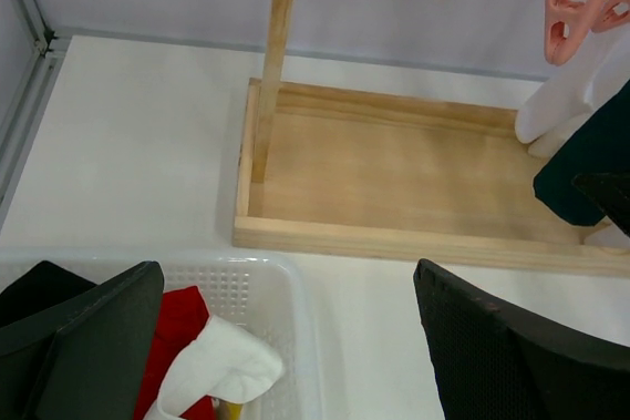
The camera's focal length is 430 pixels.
Say how far the tool tip is from the white basket at [298, 327].
[1] 0.49 m [2] 1.00 m [3] 0.12 m [4] 0.24 m
4

Determine if the end effector, advanced 0.039 m along its pointing direction, would still be short of the red sock at [182, 331].
[1] No [2] Yes
2

Determine if the end effector, advanced 0.02 m along its pointing direction, would still be short of the white sock at [221, 370].
[1] Yes [2] No
1

Right or left: which way to slide the gripper toward the white sock at [221, 370]?
[1] left [2] right
1

What left-right shift would put the TCP in line with the red sock at [182, 331]?
[1] 0.09 m to the left [2] 0.09 m to the right
1

